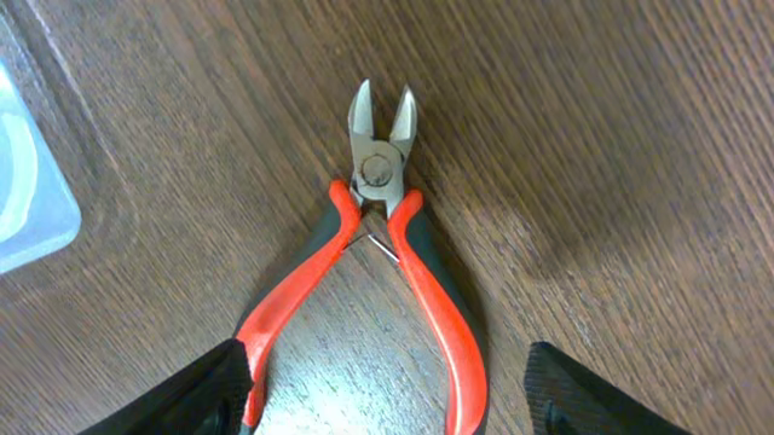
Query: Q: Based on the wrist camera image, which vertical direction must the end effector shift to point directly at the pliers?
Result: up
